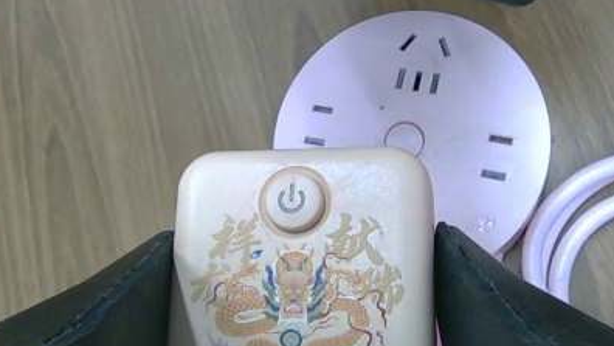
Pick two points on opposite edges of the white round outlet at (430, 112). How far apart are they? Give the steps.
Real size ≈ 9.5 cm
Edges: (313, 56), (546, 168)
Size in the image = √((546 - 313)² + (168 - 56)²) = 259 px
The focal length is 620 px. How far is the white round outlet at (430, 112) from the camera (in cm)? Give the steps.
Depth = focal length × real size / size in the image = 620 × 9.5 / 259 = 22.7 cm
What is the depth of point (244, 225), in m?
0.133
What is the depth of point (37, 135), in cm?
30.4
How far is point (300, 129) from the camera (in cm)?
23.1
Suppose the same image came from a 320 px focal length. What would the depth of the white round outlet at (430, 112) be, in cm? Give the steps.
Depth = focal length × real size / size in the image = 320 × 9.5 / 259 = 11.7 cm
